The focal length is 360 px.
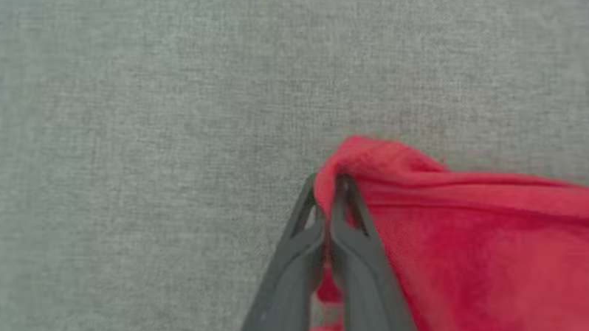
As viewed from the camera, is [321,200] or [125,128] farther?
[125,128]

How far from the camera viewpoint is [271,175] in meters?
0.115

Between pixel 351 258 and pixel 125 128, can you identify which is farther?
pixel 125 128

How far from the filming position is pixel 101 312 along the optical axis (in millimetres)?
120

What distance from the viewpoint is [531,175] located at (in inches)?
4.11

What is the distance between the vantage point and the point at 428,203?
0.346 ft

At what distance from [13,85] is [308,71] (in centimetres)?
10.5

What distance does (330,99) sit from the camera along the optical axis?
0.114 meters

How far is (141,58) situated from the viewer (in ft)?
0.405

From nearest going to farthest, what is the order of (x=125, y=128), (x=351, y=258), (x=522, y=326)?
(x=351, y=258) → (x=522, y=326) → (x=125, y=128)

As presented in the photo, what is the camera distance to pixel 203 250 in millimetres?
116

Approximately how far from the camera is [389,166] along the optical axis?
4.08 inches

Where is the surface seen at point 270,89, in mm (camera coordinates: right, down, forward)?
(-8, -25, 117)

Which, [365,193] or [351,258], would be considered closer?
[351,258]

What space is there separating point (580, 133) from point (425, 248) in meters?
0.061

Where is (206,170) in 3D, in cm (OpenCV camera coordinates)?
(-2.8, 0.2, 11.7)

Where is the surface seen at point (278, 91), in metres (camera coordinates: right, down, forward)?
(-0.005, -0.024, 0.116)

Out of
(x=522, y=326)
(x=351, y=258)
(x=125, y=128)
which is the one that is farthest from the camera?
(x=125, y=128)

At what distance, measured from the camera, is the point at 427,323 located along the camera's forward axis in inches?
4.10

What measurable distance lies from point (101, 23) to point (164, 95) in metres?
0.036

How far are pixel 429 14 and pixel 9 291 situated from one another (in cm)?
16.7

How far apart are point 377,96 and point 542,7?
63 millimetres
